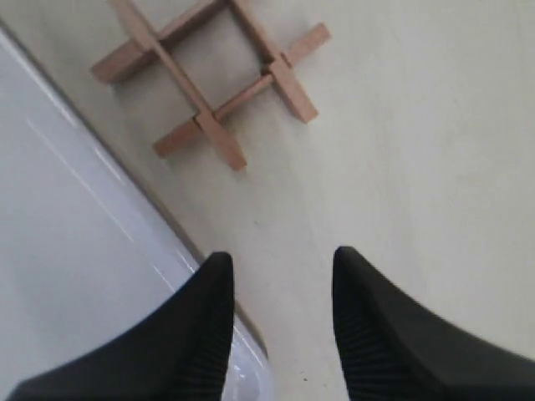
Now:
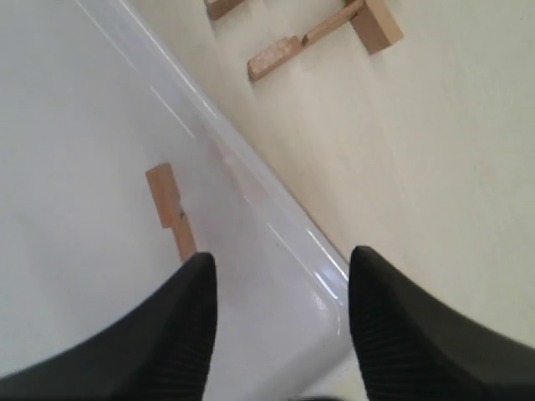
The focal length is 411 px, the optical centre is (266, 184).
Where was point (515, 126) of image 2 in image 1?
[434, 203]
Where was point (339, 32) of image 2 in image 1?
[261, 99]
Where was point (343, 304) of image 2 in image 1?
[249, 371]
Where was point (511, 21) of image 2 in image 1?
[439, 98]
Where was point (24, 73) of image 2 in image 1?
out of view
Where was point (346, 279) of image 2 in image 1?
[253, 348]
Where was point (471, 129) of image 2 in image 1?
[391, 204]
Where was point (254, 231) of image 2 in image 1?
[157, 297]
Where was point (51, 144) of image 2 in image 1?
out of view
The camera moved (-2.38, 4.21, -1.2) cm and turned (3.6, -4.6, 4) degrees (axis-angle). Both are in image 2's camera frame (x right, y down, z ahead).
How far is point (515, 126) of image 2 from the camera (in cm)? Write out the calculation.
Match in image 1: (434, 203)
Lens distortion: small
With the camera's turn undone = (434, 203) rotated by (-3.6, 4.6, -4) degrees = (477, 217)
Shift in y = 217 - 126 = 91 px
Pixels from centre = 217 - 184 = 33 px
Depth = (focal length * move down - pixels from centre * move ahead) / shift = (411 * 4.21 - 33 * (-1.2)) / 91 = (1730.31 - (-39.6)) / 91 = 1769.91 / 91 = 19.4 cm
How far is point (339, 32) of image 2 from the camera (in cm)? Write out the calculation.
Match in image 1: (261, 99)
Lens distortion: small
With the camera's turn undone = (261, 99) rotated by (-3.6, 4.6, -4) degrees = (289, 125)
Shift in y = 125 - 32 = 93 px
Pixels from centre = 125 - 184 = -59 px
Depth = (focal length * move down - pixels from centre * move ahead) / shift = (411 * 4.21 - (-59) * (-1.2)) / 93 = (1730.31 - 70.8) / 93 = 1659.51 / 93 = 17.8 cm
